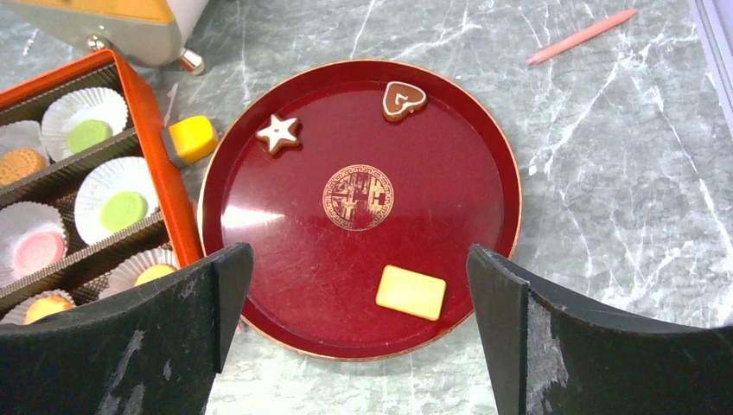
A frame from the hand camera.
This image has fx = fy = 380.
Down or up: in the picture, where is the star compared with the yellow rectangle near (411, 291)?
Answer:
Up.
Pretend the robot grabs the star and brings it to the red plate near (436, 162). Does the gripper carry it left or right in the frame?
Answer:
Right.
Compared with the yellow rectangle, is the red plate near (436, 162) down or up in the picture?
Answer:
Up.
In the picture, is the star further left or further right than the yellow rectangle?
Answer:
Left.
